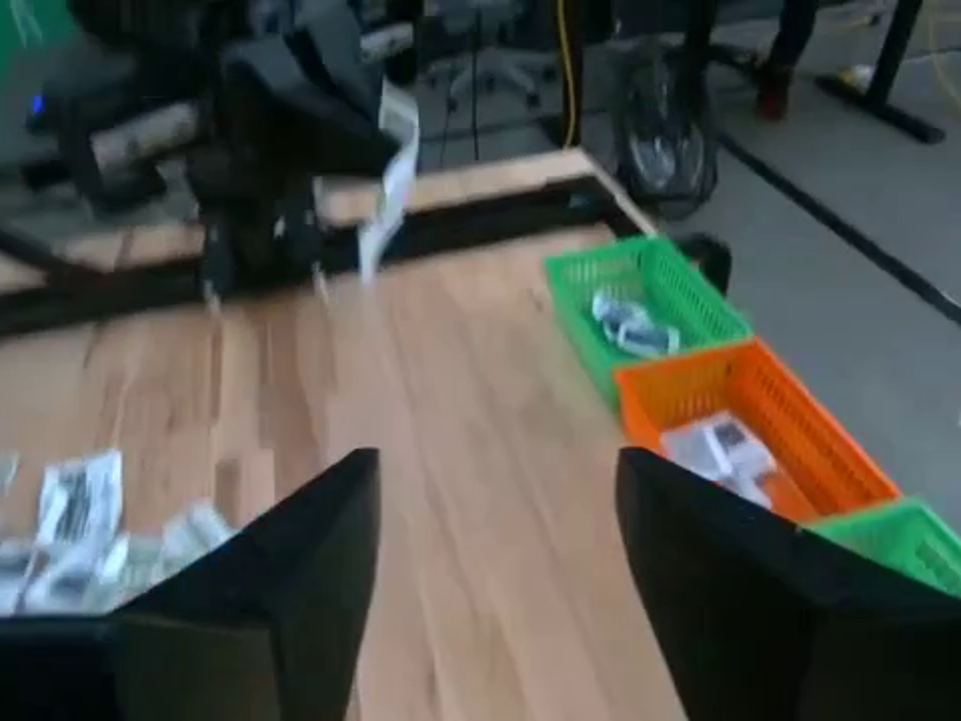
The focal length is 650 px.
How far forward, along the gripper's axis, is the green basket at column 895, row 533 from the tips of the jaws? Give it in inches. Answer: 8.0 inches.
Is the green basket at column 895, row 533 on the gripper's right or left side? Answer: Right.
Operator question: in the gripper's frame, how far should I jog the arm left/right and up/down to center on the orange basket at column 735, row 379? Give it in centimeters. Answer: Right: 19.9 centimeters, down: 12.3 centimeters.
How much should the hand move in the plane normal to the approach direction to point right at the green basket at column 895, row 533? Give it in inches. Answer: Right: 9.3 inches, down: 6.2 inches.
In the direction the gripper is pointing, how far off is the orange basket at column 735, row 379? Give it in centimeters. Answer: 34.2 centimeters.
